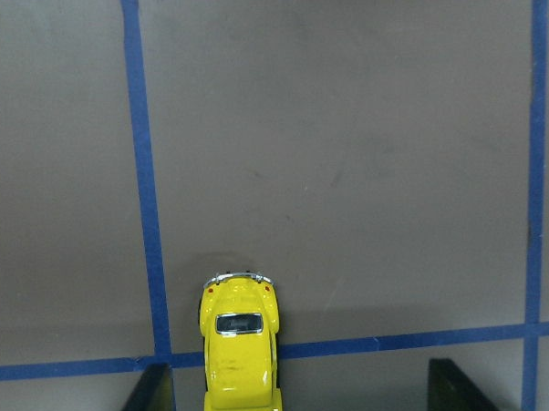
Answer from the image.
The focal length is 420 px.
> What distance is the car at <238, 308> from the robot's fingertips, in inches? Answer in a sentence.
Distance from the claw tips to the car at <238, 308> is estimated at 3.3 in.
